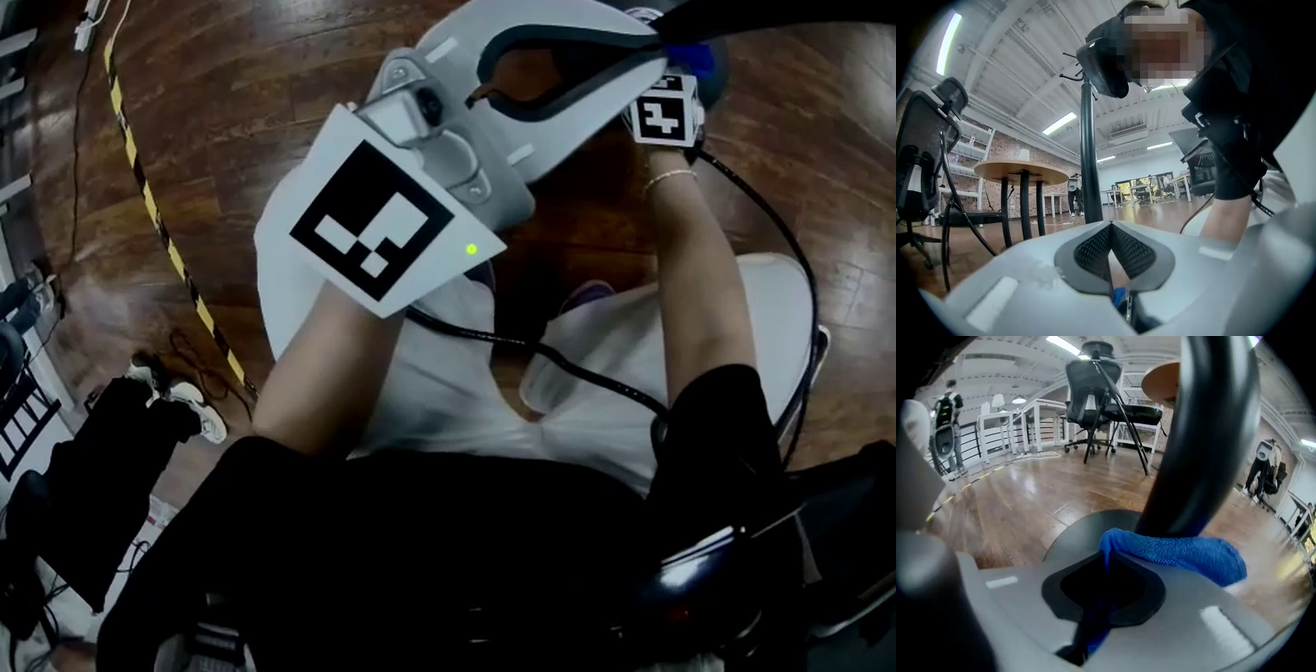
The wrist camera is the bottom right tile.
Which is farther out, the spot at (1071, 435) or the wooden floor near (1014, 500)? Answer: The spot at (1071, 435).
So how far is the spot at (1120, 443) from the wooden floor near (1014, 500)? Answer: 2686mm.
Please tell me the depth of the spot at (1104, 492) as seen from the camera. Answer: 366mm.
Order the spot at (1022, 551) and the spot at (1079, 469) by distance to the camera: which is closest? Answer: The spot at (1022, 551).
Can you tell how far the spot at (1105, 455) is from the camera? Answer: 1048mm.
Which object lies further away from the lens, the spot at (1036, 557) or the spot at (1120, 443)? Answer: The spot at (1120, 443).
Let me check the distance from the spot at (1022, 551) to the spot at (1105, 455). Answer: 1103mm.
